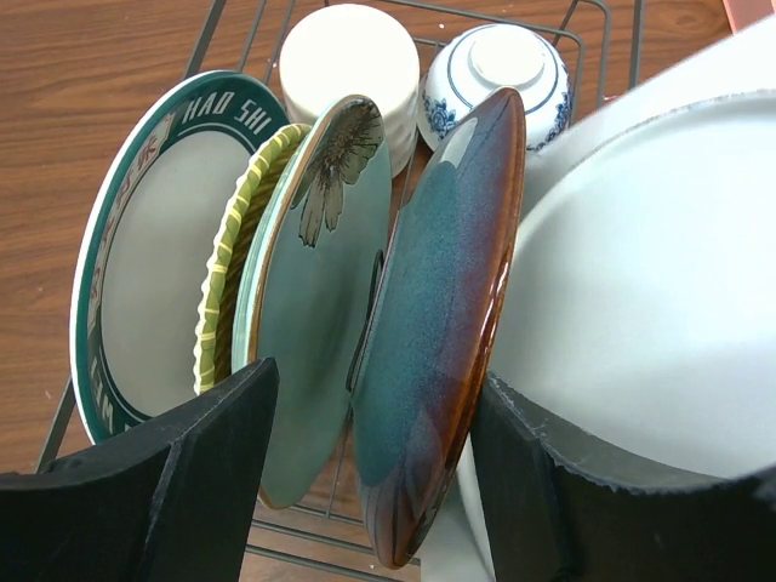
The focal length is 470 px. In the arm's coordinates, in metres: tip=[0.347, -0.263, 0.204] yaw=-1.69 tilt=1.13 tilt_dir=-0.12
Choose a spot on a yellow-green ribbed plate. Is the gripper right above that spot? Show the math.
Yellow-green ribbed plate: pixel (246, 205)
Where the gripper would land: (370, 375)
Error right in the picture: about -0.043 m
Error up in the picture: about 0.056 m
Picture right, in the arm's axes = (cos(yaw), sin(yaw)) = (cos(-1.69), sin(-1.69)) = (-0.119, -0.993)
Picture up, in the arm's axes = (-sin(yaw), cos(yaw)) = (0.993, -0.119)
Move = error right * picture right + error up * picture up = -0.043 * (-0.119, -0.993) + 0.056 * (0.993, -0.119) = (0.061, 0.036) m
New position = tip + move = (0.347, -0.263) + (0.061, 0.036) = (0.408, -0.227) m
Distance to move = sqrt(0.061^2 + 0.036^2) = 0.071 m
Lined up (within 0.02 m)? 0.071 >= 0.02, so no
